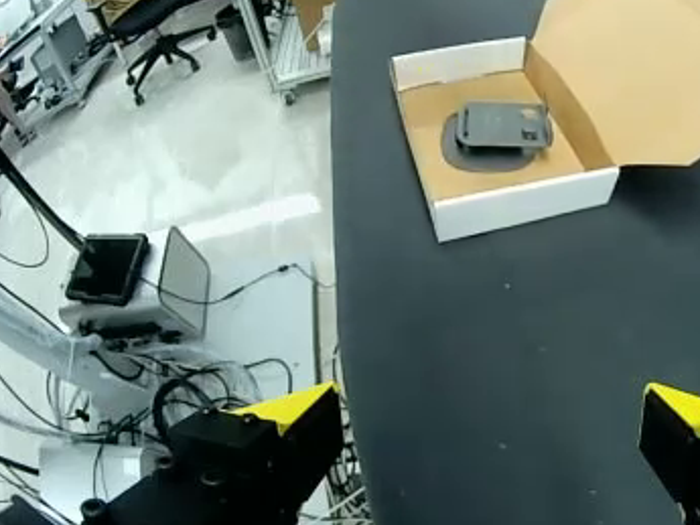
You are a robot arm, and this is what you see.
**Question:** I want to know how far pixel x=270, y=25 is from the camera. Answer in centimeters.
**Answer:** Close to 210.2 centimeters.

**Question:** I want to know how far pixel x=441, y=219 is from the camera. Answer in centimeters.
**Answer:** Close to 28.8 centimeters.

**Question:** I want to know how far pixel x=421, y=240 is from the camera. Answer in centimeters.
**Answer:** Close to 31.8 centimeters.

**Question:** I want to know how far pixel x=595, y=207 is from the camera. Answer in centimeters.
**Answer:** Close to 29.1 centimeters.

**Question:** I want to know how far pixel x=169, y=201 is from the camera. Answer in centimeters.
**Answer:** Close to 160.0 centimeters.

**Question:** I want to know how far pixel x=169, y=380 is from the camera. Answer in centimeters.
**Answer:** Close to 100.9 centimeters.

